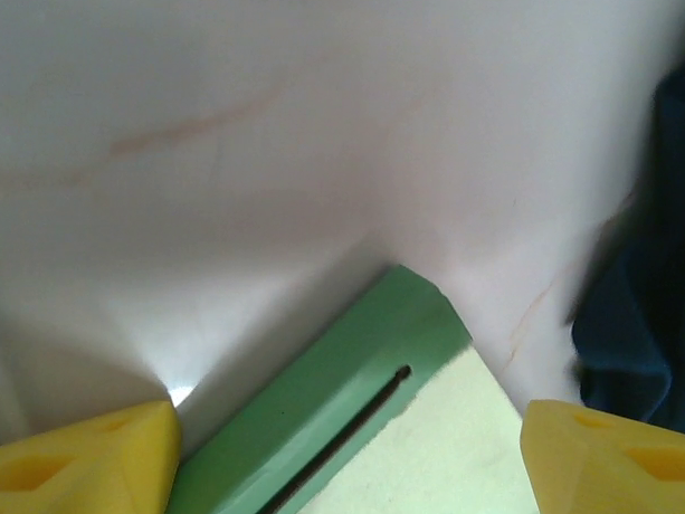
[request] Guess how far the spot at (338, 287) is from the lens.
[reply] 9.9 centimetres.
[request] I want to know how far the spot at (462, 241) is from the camera.
[reply] 11.0 centimetres.
[request] what is distance of the spot at (145, 175) to the camera
[reply] 7.4 centimetres.
